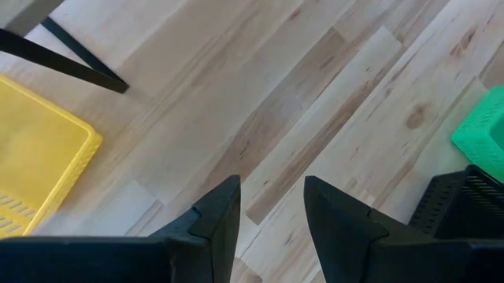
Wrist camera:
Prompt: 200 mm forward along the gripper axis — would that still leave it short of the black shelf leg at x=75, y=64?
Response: No.

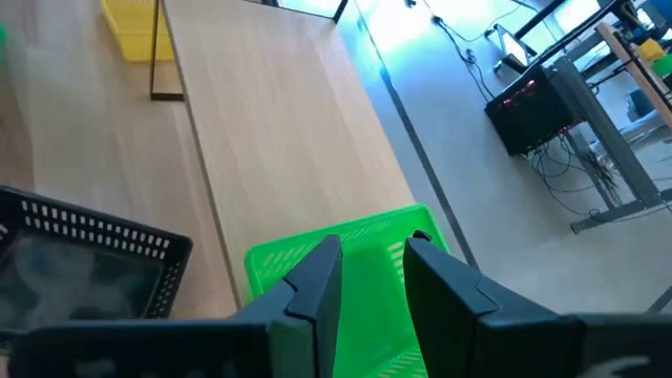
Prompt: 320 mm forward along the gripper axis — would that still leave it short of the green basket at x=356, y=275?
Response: No.

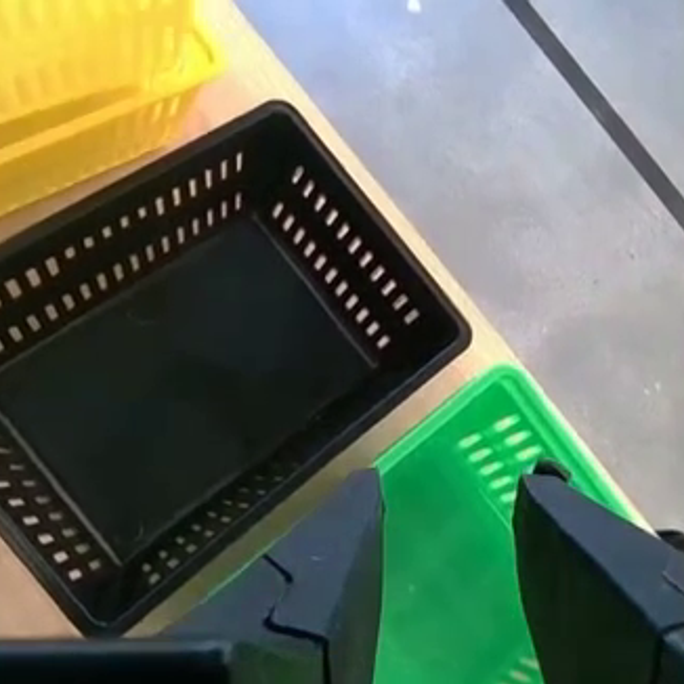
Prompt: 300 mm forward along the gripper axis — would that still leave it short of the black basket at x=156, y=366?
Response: No.

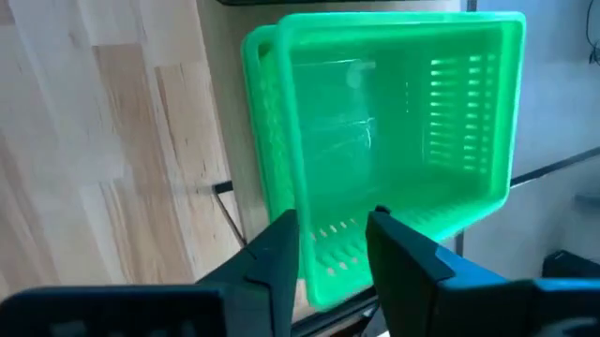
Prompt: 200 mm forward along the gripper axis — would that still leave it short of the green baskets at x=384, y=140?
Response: No.

